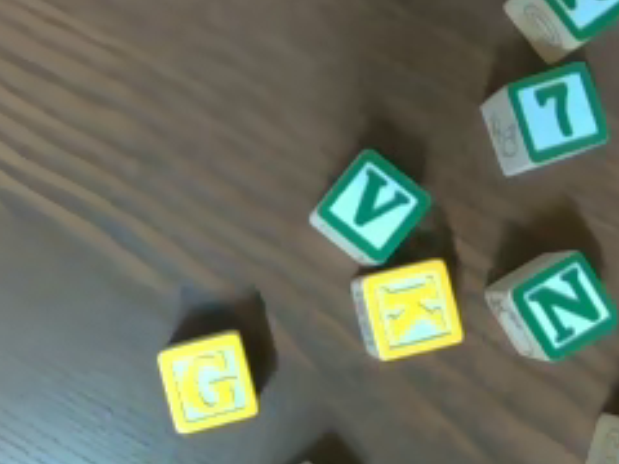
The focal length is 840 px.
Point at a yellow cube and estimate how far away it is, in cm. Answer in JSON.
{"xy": [202, 364], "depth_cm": 29.5}
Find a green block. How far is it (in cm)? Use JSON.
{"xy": [375, 204], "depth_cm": 29.4}
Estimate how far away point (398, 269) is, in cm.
29.3
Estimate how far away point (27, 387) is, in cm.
32.8
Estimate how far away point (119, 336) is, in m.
0.33
